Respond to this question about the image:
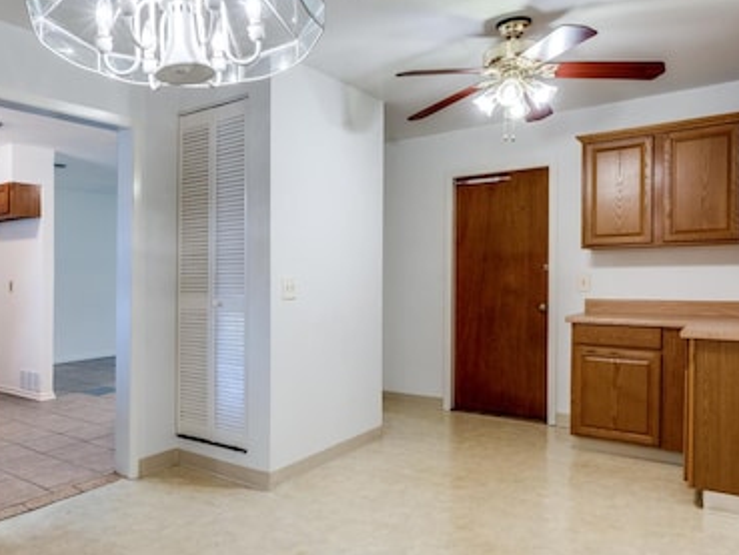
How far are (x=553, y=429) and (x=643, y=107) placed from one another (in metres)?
2.55

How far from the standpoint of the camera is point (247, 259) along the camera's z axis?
337cm

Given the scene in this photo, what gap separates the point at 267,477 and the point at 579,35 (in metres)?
2.66

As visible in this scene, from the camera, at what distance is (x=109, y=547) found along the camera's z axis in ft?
7.92

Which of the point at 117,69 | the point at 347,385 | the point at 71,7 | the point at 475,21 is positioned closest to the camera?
the point at 71,7

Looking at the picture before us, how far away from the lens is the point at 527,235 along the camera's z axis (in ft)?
17.2

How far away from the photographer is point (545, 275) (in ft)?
16.9

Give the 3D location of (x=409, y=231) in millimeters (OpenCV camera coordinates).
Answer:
(340, -426, 5745)

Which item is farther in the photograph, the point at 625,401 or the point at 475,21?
the point at 625,401

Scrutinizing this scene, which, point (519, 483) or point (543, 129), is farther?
point (543, 129)

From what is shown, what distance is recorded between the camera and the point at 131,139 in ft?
11.1

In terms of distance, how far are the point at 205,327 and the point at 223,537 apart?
135cm

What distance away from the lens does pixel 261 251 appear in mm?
3329

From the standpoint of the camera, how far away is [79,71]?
9.98 feet

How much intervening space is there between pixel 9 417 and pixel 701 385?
16.7ft

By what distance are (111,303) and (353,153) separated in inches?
228

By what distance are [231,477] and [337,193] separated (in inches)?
77.6

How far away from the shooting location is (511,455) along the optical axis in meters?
4.13

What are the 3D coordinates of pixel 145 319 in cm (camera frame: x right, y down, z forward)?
(-139, 26, 339)

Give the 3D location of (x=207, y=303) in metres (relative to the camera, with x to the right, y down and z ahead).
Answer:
(-1.03, 0.17, 3.51)

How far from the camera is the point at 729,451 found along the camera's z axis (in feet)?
10.5

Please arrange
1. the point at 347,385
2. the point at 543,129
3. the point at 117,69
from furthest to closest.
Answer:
1. the point at 543,129
2. the point at 347,385
3. the point at 117,69

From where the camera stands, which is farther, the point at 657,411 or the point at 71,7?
the point at 657,411
